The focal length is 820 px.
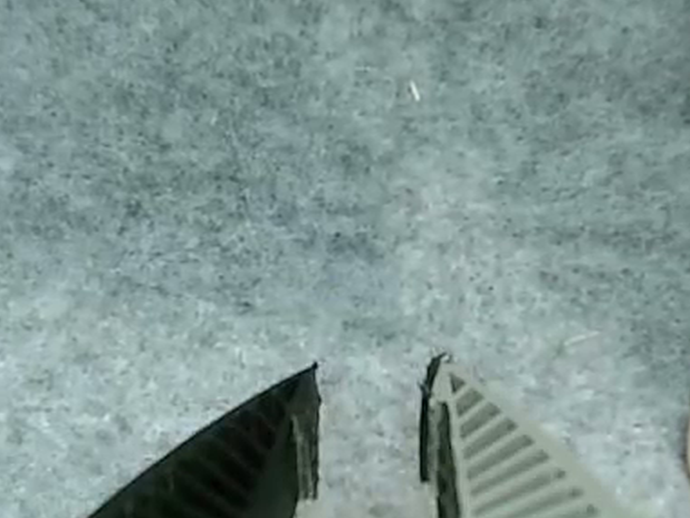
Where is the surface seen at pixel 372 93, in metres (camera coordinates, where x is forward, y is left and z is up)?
(0.123, -0.004, 0.025)

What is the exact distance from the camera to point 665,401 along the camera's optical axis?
135 millimetres

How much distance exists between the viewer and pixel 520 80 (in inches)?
4.83

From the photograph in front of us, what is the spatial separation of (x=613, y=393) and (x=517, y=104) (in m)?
0.05

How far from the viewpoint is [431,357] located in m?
0.13

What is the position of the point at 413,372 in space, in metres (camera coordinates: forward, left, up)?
(0.135, -0.011, -0.019)

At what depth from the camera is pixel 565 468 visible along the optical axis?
10.3cm

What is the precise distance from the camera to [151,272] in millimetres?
131

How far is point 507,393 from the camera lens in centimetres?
13.6

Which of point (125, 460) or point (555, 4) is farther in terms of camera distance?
point (125, 460)

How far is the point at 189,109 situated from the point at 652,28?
0.07 m

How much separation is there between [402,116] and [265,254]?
3.0cm

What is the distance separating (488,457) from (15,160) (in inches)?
3.30

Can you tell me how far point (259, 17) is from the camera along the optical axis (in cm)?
12.1

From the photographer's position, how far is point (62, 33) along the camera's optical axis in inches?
4.82

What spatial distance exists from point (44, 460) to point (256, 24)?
8.2cm

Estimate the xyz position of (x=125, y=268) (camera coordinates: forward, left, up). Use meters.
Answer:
(0.131, 0.035, -0.002)

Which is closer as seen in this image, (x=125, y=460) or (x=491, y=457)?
(x=491, y=457)

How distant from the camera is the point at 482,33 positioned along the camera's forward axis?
0.397 ft
